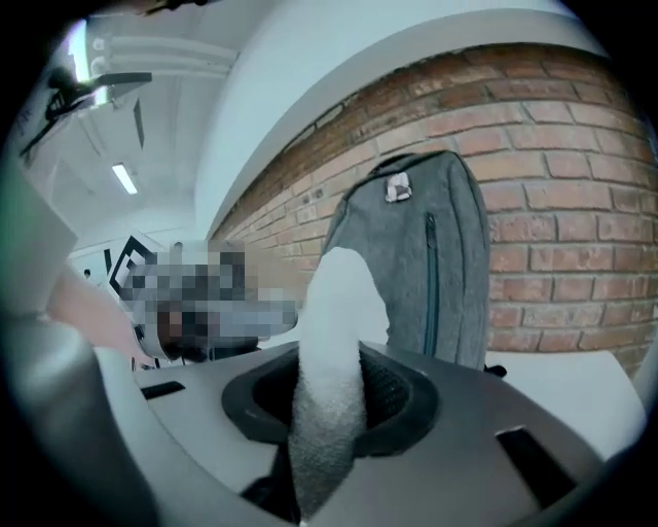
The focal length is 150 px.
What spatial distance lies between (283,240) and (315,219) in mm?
237

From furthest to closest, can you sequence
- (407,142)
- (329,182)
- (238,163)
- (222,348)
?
(238,163) > (329,182) > (407,142) > (222,348)

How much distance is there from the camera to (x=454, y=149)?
22.1 cm

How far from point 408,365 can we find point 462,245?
0.15 metres

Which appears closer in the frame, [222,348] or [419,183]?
[222,348]

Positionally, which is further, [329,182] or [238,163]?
[238,163]

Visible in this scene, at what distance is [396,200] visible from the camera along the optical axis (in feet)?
0.76

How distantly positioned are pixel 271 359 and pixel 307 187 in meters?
0.55

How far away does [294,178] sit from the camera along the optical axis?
0.55 m

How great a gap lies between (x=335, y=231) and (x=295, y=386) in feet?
0.95

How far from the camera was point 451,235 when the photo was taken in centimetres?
15.3

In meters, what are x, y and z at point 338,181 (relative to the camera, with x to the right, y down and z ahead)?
(0.021, -0.250, 0.427)

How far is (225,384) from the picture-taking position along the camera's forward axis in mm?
44

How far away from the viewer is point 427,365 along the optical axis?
0.198 ft

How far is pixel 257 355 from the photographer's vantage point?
75mm

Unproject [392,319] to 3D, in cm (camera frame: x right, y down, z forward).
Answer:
(6.9, 6.1, 16.4)

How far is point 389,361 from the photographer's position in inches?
2.82

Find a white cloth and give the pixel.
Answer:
(334, 339)
